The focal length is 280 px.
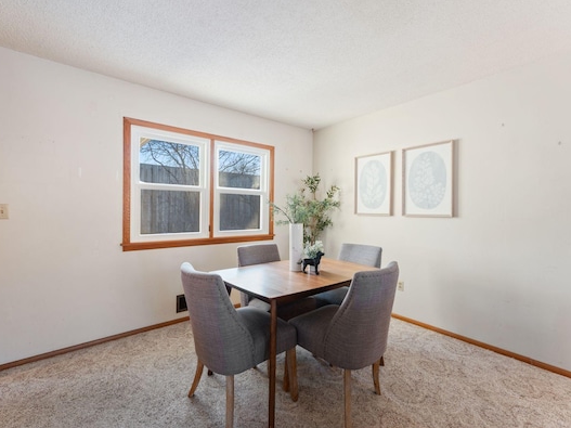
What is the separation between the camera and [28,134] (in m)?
2.18

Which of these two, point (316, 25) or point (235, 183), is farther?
point (235, 183)

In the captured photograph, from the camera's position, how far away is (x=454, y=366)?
2274 mm

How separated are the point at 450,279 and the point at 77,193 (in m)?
3.52

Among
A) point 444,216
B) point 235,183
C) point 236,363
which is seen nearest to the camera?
point 236,363

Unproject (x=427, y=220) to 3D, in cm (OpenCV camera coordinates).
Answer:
(148, 7, 300)

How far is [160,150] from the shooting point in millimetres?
2937

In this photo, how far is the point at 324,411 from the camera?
5.74 feet

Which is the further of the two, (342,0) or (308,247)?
(308,247)

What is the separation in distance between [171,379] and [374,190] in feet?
9.11

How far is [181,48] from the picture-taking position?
207cm

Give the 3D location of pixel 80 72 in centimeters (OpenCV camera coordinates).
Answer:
(-176, -122, 239)

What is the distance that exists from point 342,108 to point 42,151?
295 cm

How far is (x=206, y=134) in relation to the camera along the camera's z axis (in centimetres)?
316

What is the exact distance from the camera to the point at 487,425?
1.67 m

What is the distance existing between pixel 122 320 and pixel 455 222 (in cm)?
331

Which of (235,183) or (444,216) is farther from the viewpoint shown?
(235,183)

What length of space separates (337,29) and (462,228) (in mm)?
2098

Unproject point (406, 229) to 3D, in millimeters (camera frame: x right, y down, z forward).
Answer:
(1341, 165, 3178)

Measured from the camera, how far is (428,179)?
296cm

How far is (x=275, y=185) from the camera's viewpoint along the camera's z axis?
3.83 meters

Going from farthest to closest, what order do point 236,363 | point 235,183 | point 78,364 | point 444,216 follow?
point 235,183
point 444,216
point 78,364
point 236,363

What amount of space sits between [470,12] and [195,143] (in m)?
2.59
